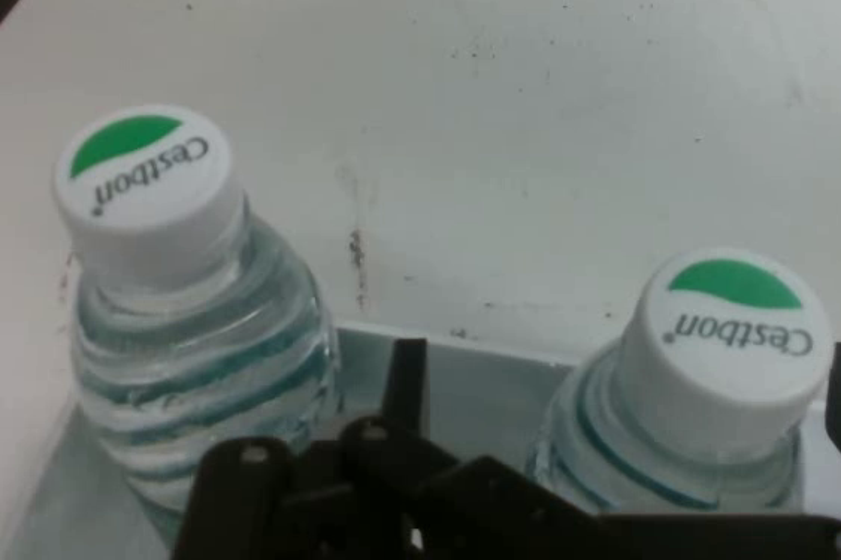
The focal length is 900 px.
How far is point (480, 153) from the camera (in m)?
0.42
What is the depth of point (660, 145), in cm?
43.4
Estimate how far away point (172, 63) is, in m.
0.45
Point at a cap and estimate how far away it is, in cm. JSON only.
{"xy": [725, 357], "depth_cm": 14.6}
